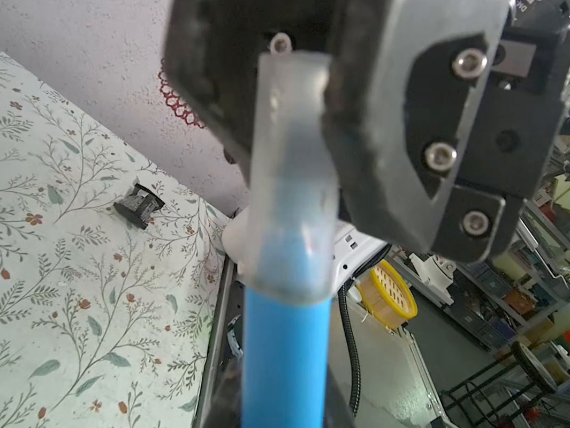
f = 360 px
Estimate how far from the lens point (x=131, y=78) is. No need to be exact. Say it as you would aloud.
Answer: sixty-five centimetres
how far is it point (x=290, y=360) to point (x=14, y=200)
No need to be exact. Say it as you would aloud.
Answer: forty-eight centimetres
Depth reading at point (x=290, y=360)? No need to be exact. Say it as you would aloud.
Answer: seven centimetres
Depth check: which is nearer the camera, point (x=14, y=200) or point (x=464, y=128)?
Answer: point (x=464, y=128)
